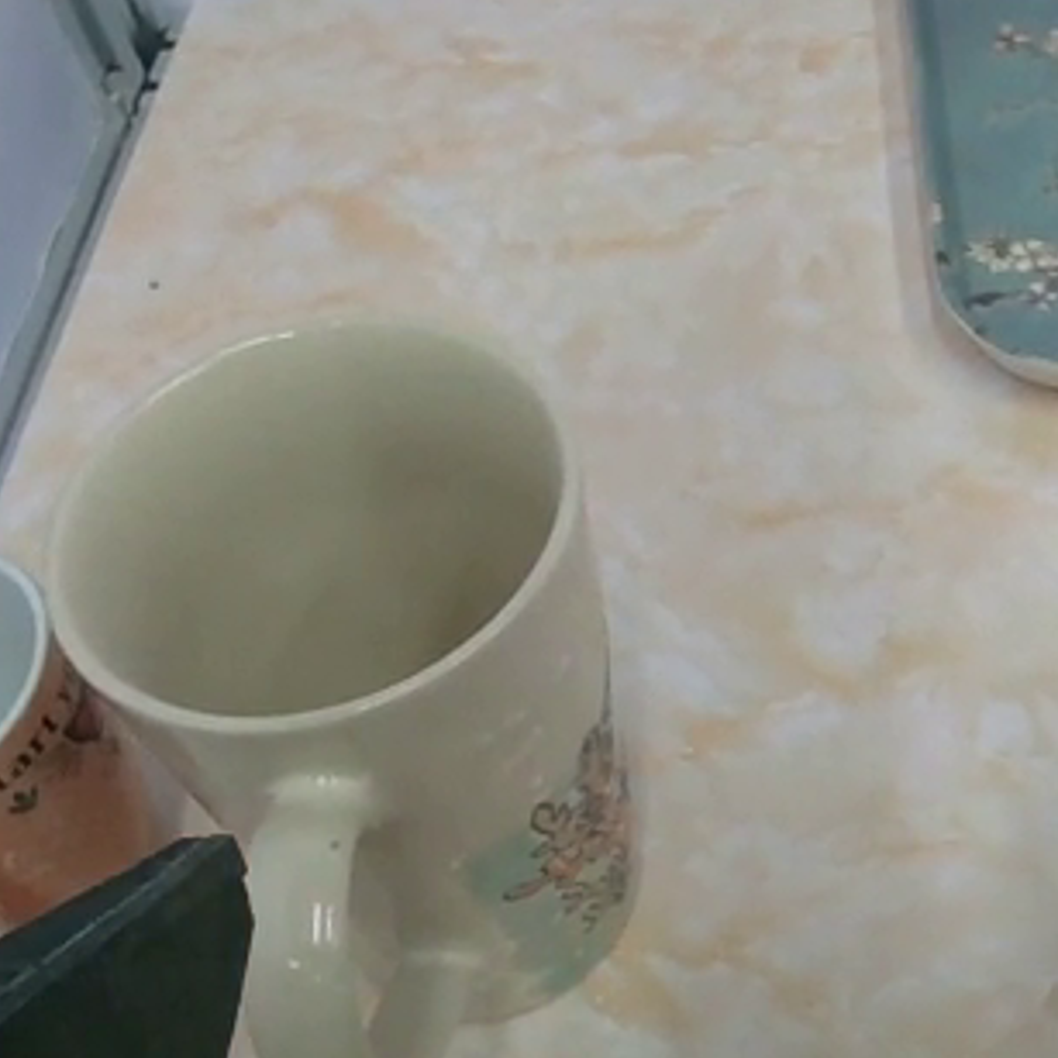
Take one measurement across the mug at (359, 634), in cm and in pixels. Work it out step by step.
Actual size ≈ 15.3 cm
Endpoints: (227, 352), (533, 1007)
Size in pixels = √((533 − 227)² + (1007 − 352)²) = 723 px
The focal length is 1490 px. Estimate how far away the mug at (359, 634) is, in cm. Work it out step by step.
Distance = focal length × actual size ÷ size in pixels = 1490 × 15.3 ÷ 723 = 31.5 cm
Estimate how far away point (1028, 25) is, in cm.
52.3
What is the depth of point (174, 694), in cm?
27.8
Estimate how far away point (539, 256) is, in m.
0.49
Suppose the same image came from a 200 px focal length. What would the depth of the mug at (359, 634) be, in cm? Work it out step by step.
Distance = focal length × actual size ÷ size in pixels = 200 × 15.3 ÷ 723 = 4.2 cm
